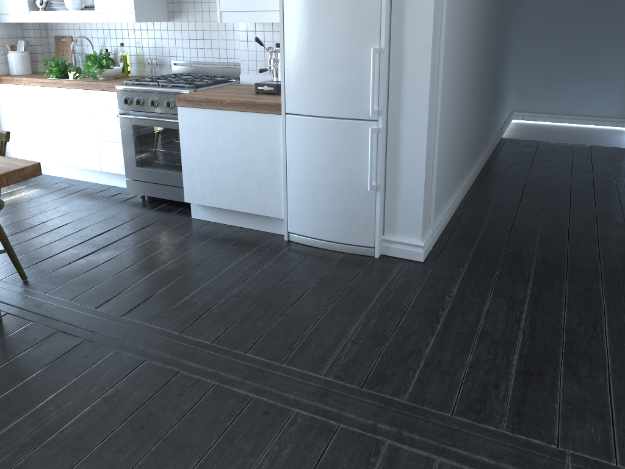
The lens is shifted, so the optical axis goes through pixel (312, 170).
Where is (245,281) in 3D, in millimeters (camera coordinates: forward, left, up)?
(2886, 359, -598)

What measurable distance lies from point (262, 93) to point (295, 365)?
6.23 ft

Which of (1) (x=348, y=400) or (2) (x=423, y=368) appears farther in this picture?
(2) (x=423, y=368)

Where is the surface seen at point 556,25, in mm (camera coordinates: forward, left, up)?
(6779, -3076, 1821)

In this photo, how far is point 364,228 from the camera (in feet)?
10.3

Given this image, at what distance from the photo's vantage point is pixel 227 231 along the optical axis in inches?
140

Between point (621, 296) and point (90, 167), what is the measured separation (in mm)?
3919

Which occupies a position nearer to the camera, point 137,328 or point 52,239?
point 137,328

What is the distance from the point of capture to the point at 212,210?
3.71 metres

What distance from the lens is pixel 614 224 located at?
364 cm

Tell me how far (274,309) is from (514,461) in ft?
4.10

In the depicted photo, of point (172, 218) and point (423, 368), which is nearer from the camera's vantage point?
point (423, 368)

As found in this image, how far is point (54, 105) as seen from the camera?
451 centimetres

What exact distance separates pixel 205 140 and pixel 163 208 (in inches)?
31.8

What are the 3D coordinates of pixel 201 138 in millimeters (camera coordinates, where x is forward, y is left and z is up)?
(3506, 723, 205)

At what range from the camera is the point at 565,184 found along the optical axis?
4495 millimetres

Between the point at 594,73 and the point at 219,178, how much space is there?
539cm

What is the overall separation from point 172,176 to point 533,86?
5162 millimetres

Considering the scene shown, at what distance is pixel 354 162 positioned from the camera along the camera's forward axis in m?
3.05

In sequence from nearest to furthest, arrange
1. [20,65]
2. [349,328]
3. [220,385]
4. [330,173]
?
[220,385] < [349,328] < [330,173] < [20,65]

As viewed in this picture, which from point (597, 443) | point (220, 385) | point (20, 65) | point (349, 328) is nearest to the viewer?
point (597, 443)

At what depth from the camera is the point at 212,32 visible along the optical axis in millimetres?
4249

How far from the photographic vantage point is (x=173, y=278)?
2929 mm
